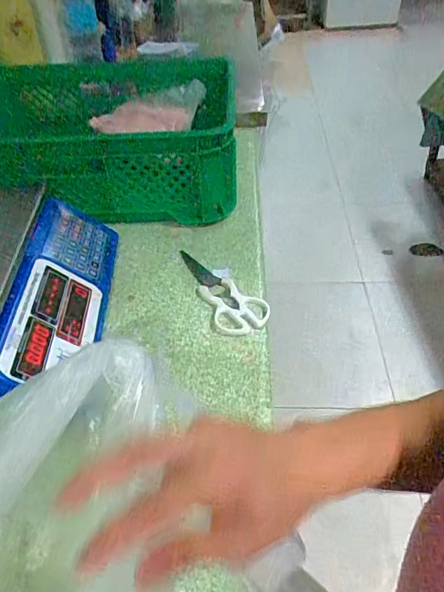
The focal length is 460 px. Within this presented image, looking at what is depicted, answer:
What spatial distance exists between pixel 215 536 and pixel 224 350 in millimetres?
351

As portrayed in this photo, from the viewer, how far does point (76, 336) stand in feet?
1.770

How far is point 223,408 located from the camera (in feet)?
1.692

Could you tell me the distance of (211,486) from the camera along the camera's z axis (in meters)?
0.232

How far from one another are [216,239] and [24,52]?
72.4 centimetres

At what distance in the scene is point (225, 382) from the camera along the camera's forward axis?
1.771 ft

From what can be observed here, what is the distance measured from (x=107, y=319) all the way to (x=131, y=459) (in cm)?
40.6

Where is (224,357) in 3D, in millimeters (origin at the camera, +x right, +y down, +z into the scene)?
(3, 76, 566)

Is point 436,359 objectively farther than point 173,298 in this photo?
Yes

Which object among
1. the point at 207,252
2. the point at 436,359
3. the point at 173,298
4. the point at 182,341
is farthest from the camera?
the point at 436,359

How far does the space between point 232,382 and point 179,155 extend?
13.89 inches

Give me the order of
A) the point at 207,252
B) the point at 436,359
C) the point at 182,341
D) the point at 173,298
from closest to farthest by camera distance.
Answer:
the point at 182,341, the point at 173,298, the point at 207,252, the point at 436,359

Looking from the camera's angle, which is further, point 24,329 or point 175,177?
point 175,177

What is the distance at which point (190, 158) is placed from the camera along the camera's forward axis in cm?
69.1

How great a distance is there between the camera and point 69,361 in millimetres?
512

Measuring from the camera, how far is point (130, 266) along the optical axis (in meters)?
0.691

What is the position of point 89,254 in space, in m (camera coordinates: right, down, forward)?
(-0.187, -0.058, 0.646)

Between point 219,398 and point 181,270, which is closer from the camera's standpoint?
point 219,398

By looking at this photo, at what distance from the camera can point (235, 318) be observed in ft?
1.980

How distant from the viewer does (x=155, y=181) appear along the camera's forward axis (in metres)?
0.736

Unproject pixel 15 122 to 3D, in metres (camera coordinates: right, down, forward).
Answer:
(-0.317, -0.266, 0.705)

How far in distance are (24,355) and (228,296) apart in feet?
0.893

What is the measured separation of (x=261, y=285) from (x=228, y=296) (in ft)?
0.176
